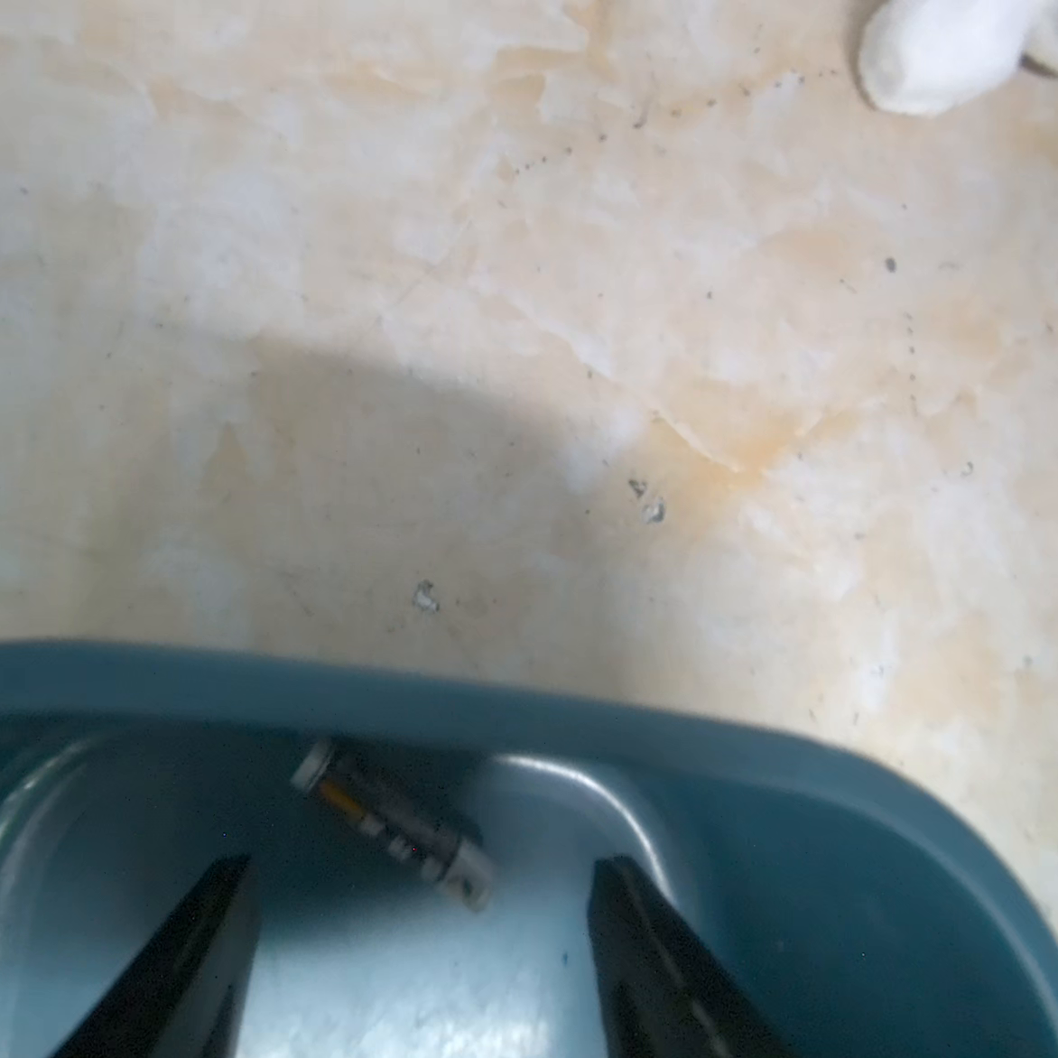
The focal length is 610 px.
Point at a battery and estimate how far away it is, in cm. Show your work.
Location: (332, 776)
Endpoints: (305, 756), (491, 888)
Apparent size = √((491 - 305)² + (888 - 756)²) = 228 px
True size ≈ 4.4 cm
Distance from the camera = focal length · true size / apparent size = 610 · 4.4 / 228 = 11.8 cm
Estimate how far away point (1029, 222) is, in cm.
16.1
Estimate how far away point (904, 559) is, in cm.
14.6
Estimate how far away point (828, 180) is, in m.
0.15
